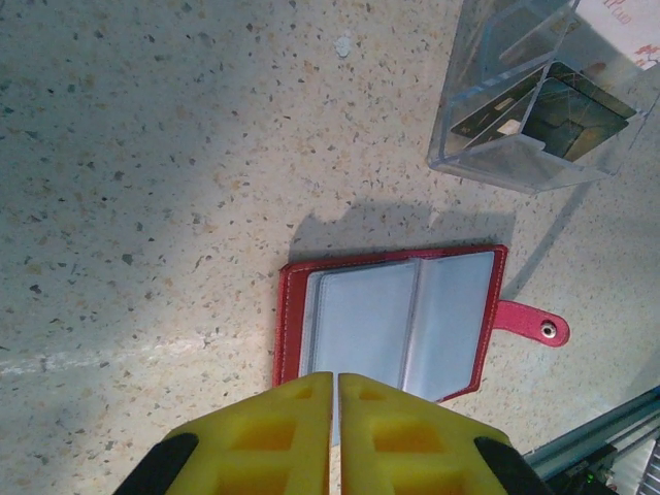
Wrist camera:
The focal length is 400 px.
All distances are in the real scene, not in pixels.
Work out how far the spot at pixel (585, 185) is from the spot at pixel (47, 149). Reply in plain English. Close to 33.3 centimeters.
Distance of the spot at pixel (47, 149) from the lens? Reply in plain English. Its depth is about 11.9 centimeters.
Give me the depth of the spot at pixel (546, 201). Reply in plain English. It's 27.7 centimeters away.
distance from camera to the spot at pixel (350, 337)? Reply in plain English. 19.4 centimeters or so.
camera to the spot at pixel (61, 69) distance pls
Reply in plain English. That's 11.6 centimeters.
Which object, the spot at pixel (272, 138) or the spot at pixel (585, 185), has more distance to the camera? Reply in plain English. The spot at pixel (585, 185) is further away.
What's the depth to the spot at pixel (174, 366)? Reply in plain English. I'd say 15.9 centimeters.
